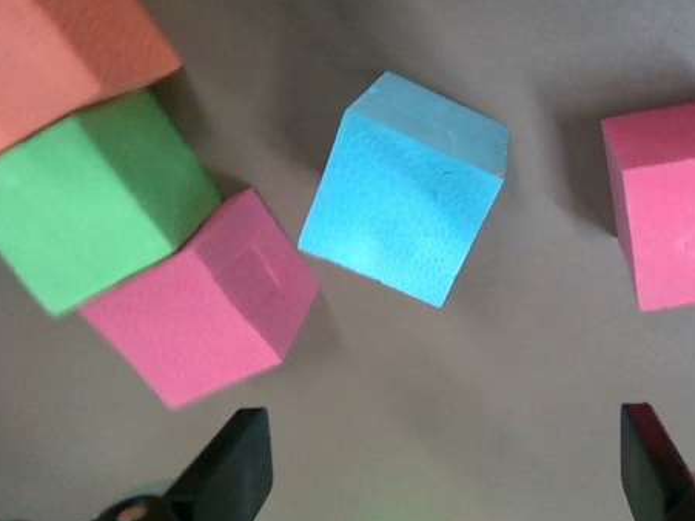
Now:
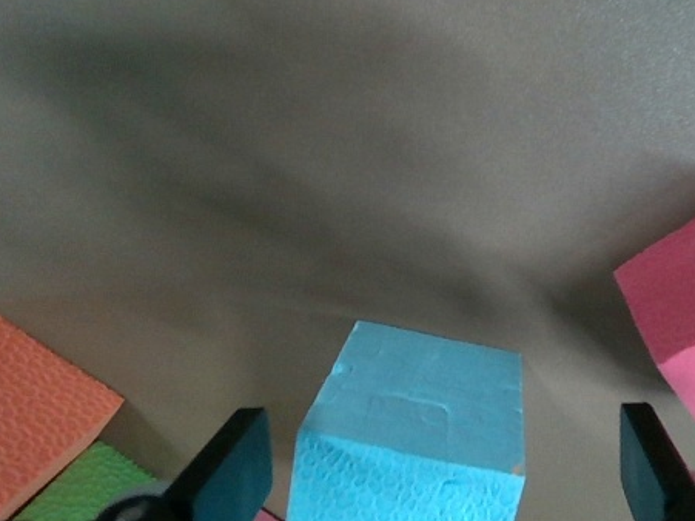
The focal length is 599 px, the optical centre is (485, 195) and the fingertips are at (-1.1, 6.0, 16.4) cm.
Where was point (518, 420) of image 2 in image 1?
[502, 158]
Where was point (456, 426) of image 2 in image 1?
[458, 144]
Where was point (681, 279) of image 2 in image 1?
[653, 133]
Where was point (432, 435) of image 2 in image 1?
[440, 142]
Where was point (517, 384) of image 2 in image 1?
[503, 141]
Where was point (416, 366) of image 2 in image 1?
[431, 107]
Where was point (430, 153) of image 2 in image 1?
out of view
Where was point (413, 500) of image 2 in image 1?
[416, 178]
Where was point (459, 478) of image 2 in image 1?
[456, 171]
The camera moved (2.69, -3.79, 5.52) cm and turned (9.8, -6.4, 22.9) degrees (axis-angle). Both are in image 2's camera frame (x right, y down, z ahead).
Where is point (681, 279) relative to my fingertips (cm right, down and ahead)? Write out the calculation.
Match in image 1: (653, 133)
Lens distortion: small
Corrected for the turn = (653, 133) rotated by (-9.8, 6.4, -22.9) degrees = (705, 157)
Parallax in y = 157 - 279 = -122 px
Pixels from centre = 157 - 195 = -38 px
Depth = (focal length * move down - pixels from centre * move ahead) / parallax = (599 * (-3.79) - (-38) * 5.52) / (-122) = (-2270.21 - (-209.76)) / (-122) = -2060.45 / (-122) = 16.9 cm
Right of the camera = (x - centre x) * depth / focal length = (681 - 485) * 16.9 / 599 = 5.5 cm
Down from the camera = (y - centre y) * depth / focal length = (279 - 195) * 16.9 / 599 = 2.4 cm
From the fingertips = (right, down, depth) - fingertips = (5.5, 2.4, 16.9) - (-1.1, 6.0, 16.4) = (6.6, -3.6, 0.5) cm
Between the fingers? no
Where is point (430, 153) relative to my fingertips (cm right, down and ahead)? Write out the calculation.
Match in image 1: out of view, so can't triangulate
Depth by eye: about 19.3 cm
Right of the camera = (x - centre x) * depth / focal length = (430 - 485) * 19.3 / 599 = -1.8 cm
Down from the camera = (y - centre y) * depth / focal length = (153 - 195) * 19.3 / 599 = -1.4 cm
From the fingertips = (right, down, depth) - fingertips = (-1.8, -1.4, 19.3) - (-1.1, 6.0, 16.4) = (-0.7, -7.4, 2.9) cm
Between the fingers? no
